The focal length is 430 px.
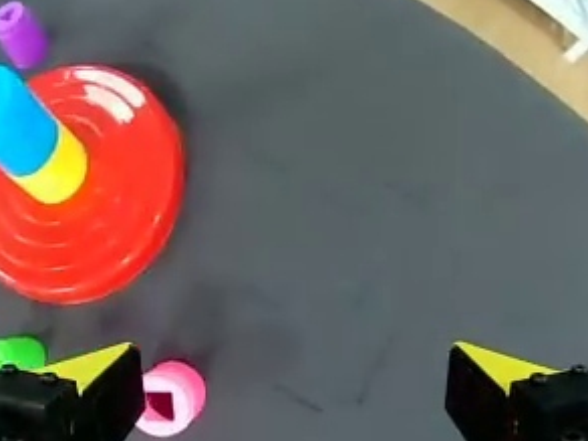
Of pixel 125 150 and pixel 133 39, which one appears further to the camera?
pixel 133 39

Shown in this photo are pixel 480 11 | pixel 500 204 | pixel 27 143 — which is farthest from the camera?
pixel 480 11

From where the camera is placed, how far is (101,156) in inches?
10.18

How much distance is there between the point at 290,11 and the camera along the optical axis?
12.84 inches

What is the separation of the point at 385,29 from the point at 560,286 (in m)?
0.26

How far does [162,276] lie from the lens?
265 millimetres

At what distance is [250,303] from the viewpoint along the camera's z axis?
267 mm

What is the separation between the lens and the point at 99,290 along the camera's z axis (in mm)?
246

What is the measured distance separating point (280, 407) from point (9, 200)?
0.741ft

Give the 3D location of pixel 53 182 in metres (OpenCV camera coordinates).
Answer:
(-0.145, -0.022, 0.227)

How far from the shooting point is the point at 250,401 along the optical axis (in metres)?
0.25

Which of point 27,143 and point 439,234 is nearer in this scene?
point 27,143

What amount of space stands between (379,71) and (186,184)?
172 mm

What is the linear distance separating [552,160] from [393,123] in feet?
0.49

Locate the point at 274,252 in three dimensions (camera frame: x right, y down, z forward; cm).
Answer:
(-1.2, 2.1, 27.7)

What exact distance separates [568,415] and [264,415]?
0.714ft

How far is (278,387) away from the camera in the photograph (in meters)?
0.25

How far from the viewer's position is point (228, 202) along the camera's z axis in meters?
0.28

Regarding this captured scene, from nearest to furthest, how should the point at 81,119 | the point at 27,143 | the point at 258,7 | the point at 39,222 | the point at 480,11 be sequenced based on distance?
the point at 27,143
the point at 39,222
the point at 81,119
the point at 258,7
the point at 480,11

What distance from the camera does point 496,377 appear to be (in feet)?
0.27

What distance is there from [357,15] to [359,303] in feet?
0.78

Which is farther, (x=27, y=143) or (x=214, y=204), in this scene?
(x=214, y=204)

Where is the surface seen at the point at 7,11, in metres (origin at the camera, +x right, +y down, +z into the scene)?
(-0.228, -0.161, 0.249)
